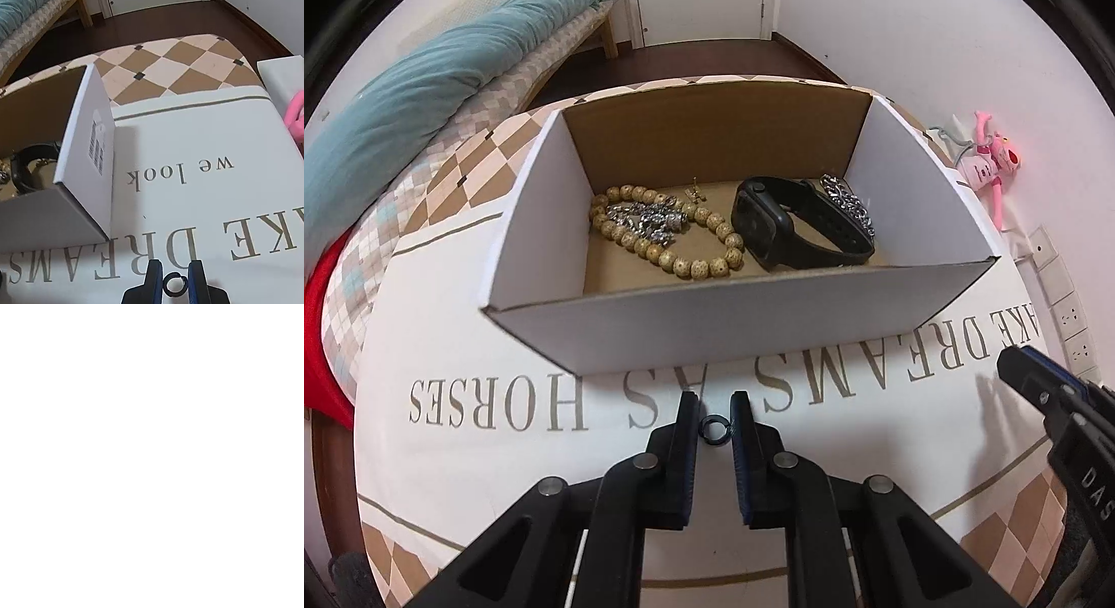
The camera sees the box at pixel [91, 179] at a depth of 14.8cm.
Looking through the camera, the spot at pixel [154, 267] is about 10.6cm away.
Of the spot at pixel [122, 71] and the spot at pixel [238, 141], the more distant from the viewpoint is the spot at pixel [122, 71].
